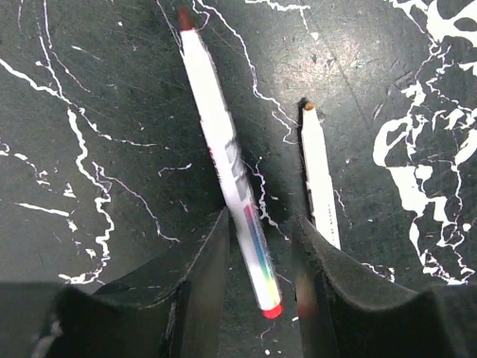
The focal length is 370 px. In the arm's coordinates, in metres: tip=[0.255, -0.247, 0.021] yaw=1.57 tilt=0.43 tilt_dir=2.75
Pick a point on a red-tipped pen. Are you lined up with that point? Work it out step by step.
Red-tipped pen: pixel (186, 24)
Spot straight below the gripper: (258, 221)
Gap right in the image ~ -0.022 m
Gap up in the image ~ 0.074 m
Image right, in the arm's axes = (cos(yaw), sin(yaw)) = (cos(1.57), sin(1.57)) = (0.001, 1.000)
Image up, in the arm's axes = (-sin(yaw), cos(yaw)) = (-1.000, 0.001)
Move = gap right * image right + gap up * image up = -0.022 * (0.001, 1.000) + 0.074 * (-1.000, 0.001) = (-0.074, -0.022) m
Goal = tip + move = (0.255, -0.247) + (-0.074, -0.022) = (0.181, -0.269) m
Length of the move = sqrt((-0.074)**2 + (-0.022)**2) = 0.077 m
Lined up (within 0.02 m)? 0.077 >= 0.02, so no
